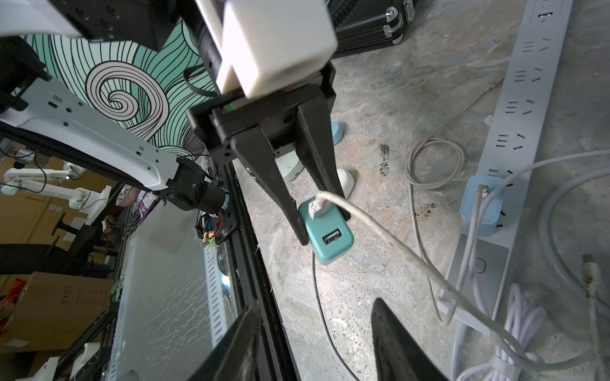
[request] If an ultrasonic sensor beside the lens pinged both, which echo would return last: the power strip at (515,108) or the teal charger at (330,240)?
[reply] The power strip.
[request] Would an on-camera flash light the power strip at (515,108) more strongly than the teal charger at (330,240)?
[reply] No.
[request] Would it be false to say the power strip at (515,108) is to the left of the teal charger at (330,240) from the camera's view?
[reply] Yes.
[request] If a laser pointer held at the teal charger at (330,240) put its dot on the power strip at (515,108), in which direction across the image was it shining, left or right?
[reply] Right.
